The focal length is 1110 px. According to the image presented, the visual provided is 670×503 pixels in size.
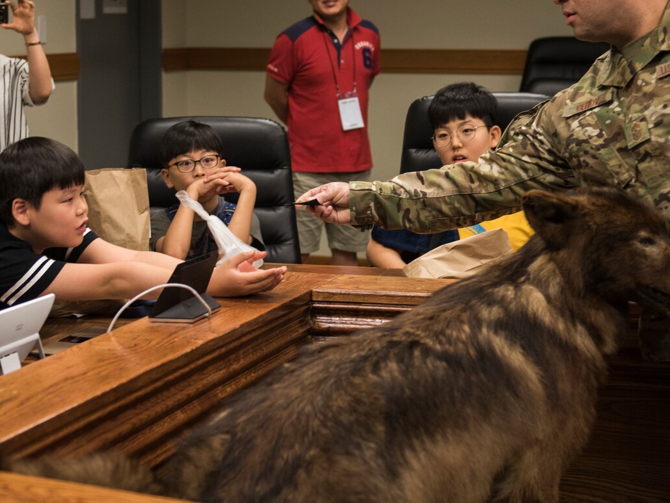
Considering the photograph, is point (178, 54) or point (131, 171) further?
point (178, 54)

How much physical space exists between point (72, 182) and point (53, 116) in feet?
12.0

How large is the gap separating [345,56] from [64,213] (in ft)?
10.2

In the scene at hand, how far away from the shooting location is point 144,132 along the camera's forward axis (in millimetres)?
3719

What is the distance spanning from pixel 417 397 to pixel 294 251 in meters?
2.36

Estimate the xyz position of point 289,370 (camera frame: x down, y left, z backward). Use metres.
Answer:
(0.18, 0.07, -1.65)

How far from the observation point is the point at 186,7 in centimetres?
762

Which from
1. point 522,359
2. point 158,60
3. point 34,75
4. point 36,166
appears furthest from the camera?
point 158,60

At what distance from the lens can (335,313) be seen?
232cm

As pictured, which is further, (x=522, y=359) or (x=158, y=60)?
(x=158, y=60)

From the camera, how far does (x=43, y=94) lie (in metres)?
4.38

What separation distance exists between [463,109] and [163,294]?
163cm

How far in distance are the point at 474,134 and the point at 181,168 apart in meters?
0.92

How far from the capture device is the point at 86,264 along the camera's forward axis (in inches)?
94.9

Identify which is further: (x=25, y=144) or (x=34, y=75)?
(x=34, y=75)

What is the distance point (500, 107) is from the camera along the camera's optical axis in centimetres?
380

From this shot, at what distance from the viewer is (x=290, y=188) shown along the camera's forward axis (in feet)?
12.8

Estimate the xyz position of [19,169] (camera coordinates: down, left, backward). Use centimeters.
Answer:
(-19, 72, -250)

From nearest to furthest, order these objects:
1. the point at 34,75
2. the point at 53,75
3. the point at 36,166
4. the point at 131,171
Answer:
the point at 36,166, the point at 131,171, the point at 34,75, the point at 53,75

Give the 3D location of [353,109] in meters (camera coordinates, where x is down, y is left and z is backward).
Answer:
(-0.69, -0.09, -5.40)

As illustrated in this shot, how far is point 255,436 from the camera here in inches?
58.5

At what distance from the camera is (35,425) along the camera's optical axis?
1.45 m

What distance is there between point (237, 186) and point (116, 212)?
397 mm
